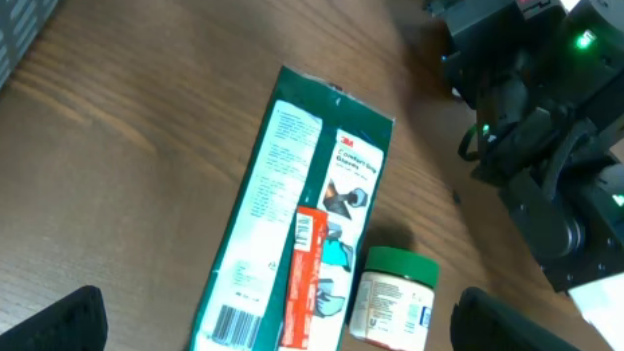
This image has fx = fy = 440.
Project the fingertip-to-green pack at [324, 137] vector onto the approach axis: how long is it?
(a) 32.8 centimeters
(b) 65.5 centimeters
a
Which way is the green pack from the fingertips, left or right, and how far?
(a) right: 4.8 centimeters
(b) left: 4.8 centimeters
a
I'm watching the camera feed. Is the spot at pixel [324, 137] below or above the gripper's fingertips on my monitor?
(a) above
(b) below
a
